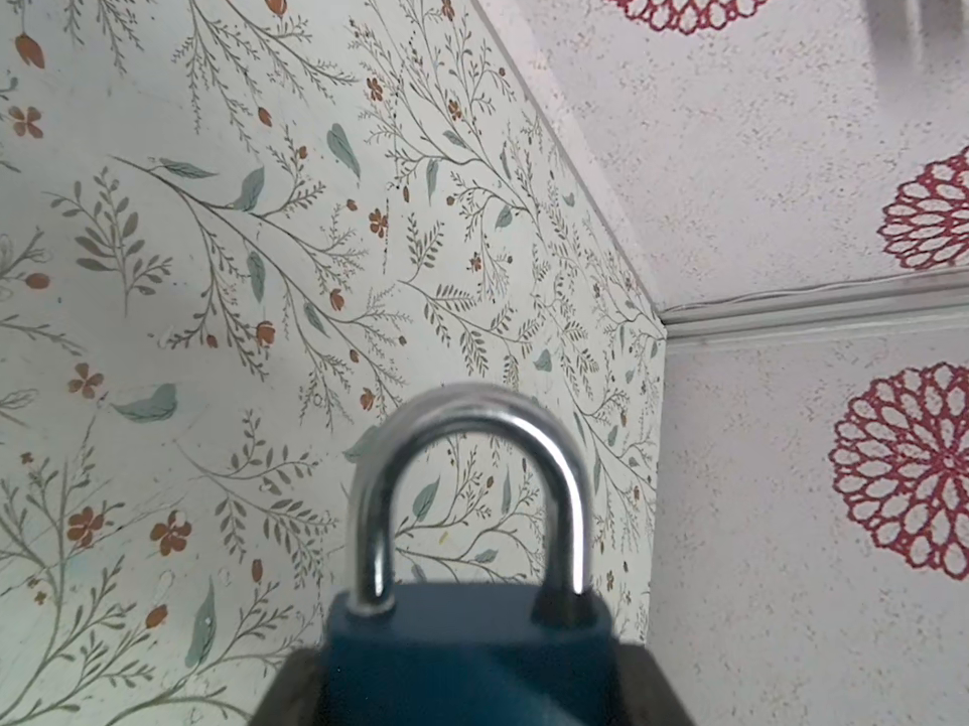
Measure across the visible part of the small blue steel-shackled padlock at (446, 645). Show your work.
Actual span ~ 3.7 cm
Endpoints: (327, 645), (612, 645)
Span in pixels = 612 - 327 = 285 px
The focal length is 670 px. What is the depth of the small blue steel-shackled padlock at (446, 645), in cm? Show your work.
Depth = focal length * actual span / span in pixels = 670 * 3.7 / 285 = 8.7 cm
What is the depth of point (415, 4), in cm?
47.7
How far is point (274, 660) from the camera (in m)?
0.31
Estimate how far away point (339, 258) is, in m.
0.38
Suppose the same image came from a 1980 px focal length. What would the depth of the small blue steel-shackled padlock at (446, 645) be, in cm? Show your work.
Depth = focal length * actual span / span in pixels = 1980 * 3.7 / 285 = 25.7 cm
